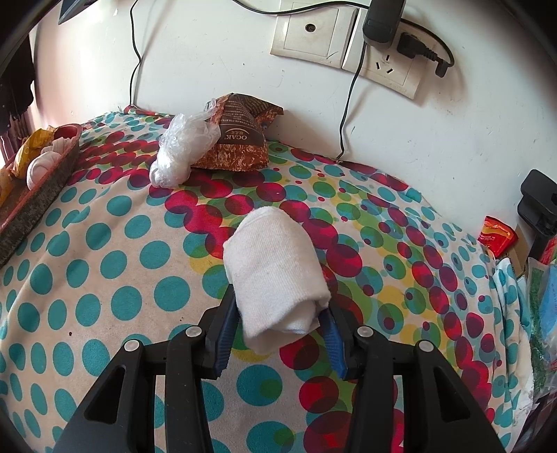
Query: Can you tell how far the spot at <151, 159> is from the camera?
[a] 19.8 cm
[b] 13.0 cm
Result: a
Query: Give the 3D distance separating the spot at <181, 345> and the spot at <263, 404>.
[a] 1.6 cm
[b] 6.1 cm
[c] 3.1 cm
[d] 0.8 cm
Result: b
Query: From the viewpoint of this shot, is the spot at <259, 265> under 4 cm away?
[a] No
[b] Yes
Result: a
